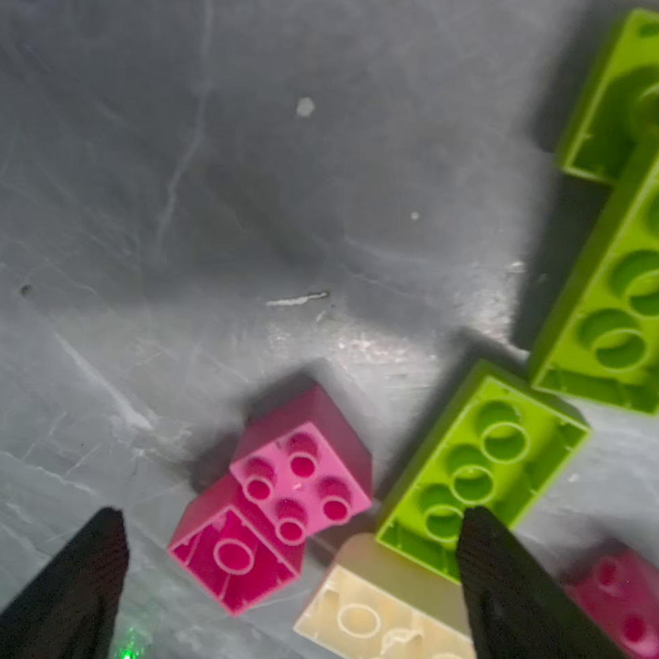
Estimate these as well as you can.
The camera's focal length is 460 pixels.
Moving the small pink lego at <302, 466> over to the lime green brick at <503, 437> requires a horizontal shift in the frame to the right.
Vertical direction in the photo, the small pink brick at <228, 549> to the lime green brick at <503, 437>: up.
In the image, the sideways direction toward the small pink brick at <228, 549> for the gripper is left.
